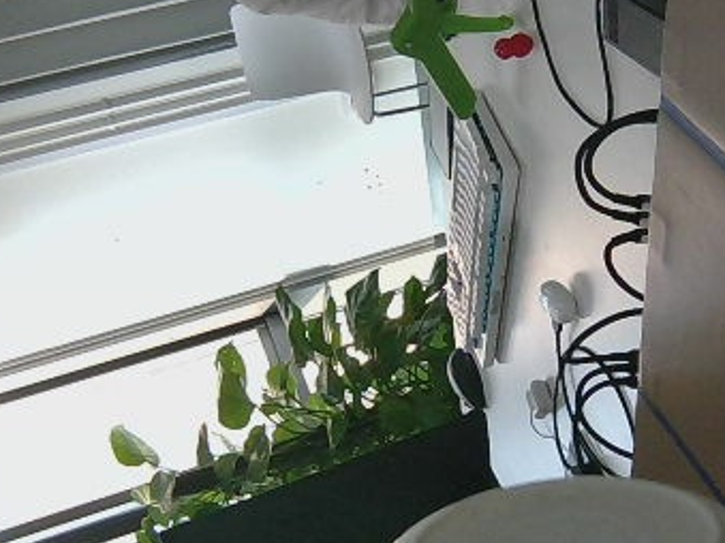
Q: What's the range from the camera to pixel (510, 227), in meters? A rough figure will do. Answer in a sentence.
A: The camera is separated from pixel (510, 227) by 1.13 meters.
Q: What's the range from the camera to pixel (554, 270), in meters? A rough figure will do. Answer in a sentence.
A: The camera is separated from pixel (554, 270) by 1.04 meters.
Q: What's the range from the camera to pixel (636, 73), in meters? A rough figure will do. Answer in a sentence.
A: The camera is separated from pixel (636, 73) by 0.73 meters.
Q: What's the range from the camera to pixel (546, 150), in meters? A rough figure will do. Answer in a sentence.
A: The camera is separated from pixel (546, 150) by 0.97 meters.
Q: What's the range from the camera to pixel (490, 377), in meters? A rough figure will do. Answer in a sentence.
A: The camera is separated from pixel (490, 377) by 1.45 meters.
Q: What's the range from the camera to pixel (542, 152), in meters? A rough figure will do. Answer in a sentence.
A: The camera is separated from pixel (542, 152) by 0.98 meters.
